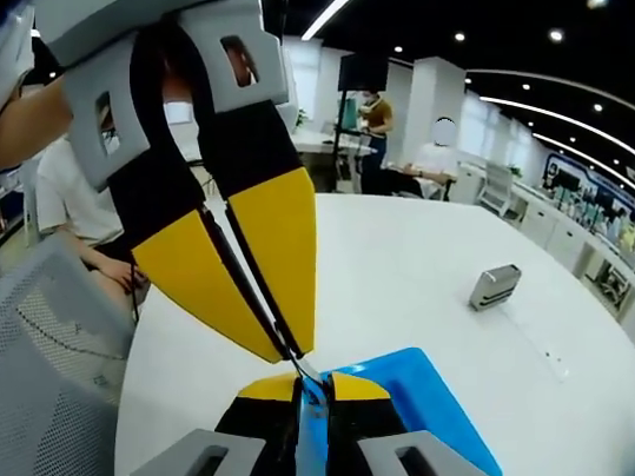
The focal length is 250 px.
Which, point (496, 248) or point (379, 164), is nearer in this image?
point (496, 248)

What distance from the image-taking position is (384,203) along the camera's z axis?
75.8cm

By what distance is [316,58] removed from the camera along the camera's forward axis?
11.527ft

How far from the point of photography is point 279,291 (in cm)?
6.0

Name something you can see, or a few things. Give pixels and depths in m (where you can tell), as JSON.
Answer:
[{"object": "small grey box", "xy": [495, 286], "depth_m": 0.321}, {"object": "thin black tweezers", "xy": [309, 377]}]

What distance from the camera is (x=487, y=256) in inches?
20.96

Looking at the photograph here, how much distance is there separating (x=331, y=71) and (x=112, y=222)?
4.24 metres

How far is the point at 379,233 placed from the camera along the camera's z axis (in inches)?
21.87

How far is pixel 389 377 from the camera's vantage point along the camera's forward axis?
222 mm

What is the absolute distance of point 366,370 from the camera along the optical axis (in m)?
0.20

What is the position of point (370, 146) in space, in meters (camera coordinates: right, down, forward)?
(0.515, -0.890, 2.275)

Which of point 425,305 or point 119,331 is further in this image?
point 425,305

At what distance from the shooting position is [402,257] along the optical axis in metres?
0.47

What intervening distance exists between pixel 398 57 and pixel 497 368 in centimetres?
494.8

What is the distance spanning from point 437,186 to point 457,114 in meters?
2.50

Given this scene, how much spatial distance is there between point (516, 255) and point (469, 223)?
0.21 m

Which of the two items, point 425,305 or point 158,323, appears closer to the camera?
point 158,323

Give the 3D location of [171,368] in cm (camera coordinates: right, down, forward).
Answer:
(-15.6, 13.7, 20.6)
